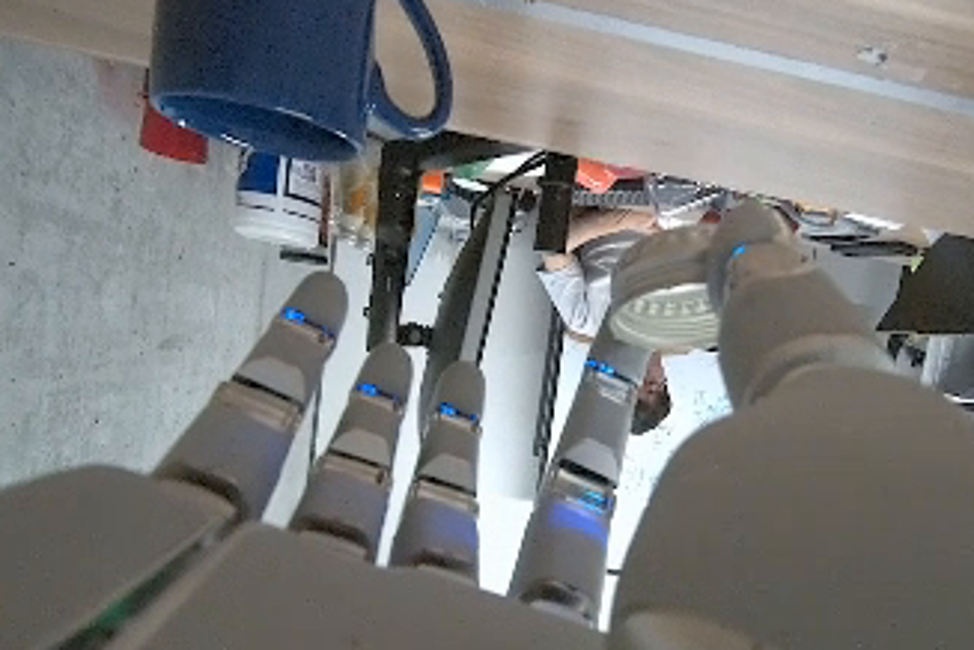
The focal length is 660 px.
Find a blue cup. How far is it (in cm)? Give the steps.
Position in the image: (272, 13)
Opposite edges: (153, 14), (430, 14)
Apparent size = 430 - 153 = 277 px
Actual size ≈ 11.0 cm
Distance from the camera = focal length × actual size / apparent size = 660 × 11.0 / 277 = 26.2 cm
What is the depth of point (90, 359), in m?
0.838
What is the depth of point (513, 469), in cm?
235.2
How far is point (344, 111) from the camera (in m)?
0.265
